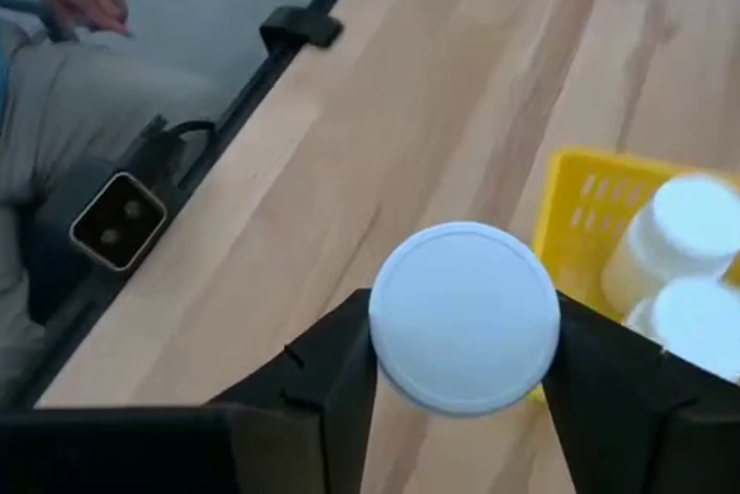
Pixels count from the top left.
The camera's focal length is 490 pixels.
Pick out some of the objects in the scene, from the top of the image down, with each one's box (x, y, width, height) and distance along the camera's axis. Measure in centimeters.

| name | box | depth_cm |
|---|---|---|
| black clamp | [260, 6, 83, 45] | 35.8 |
| black power outlet | [71, 172, 96, 99] | 25.9 |

